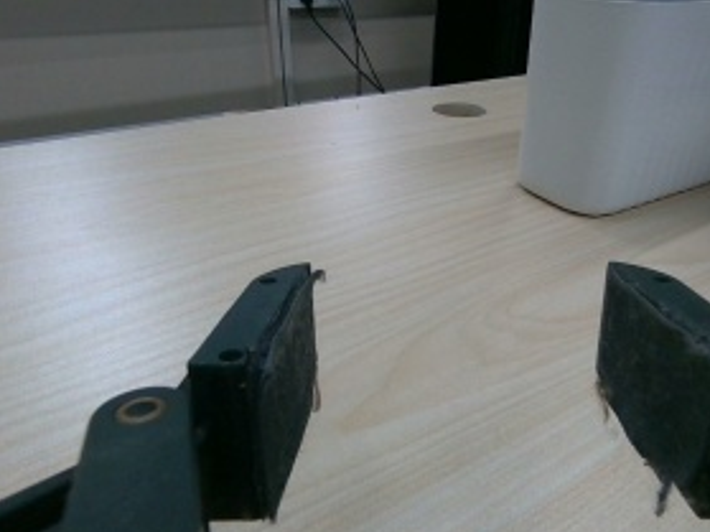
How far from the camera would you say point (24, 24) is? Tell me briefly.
Measured from the camera, point (24, 24) is 130.7 cm away.
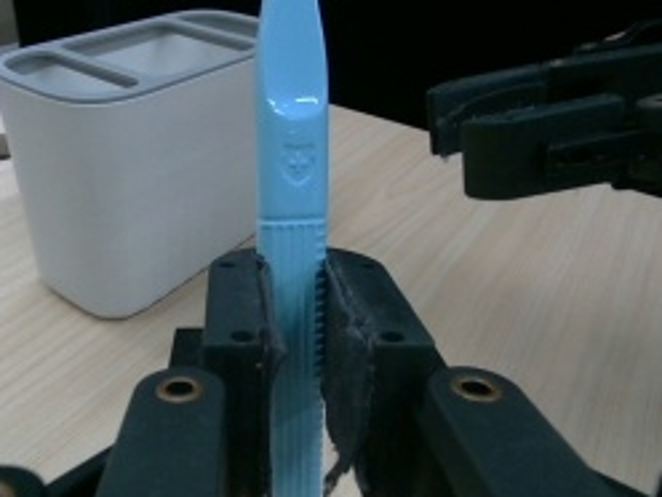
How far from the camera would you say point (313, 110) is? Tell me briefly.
Measured from the camera, point (313, 110) is 8.4 cm away.
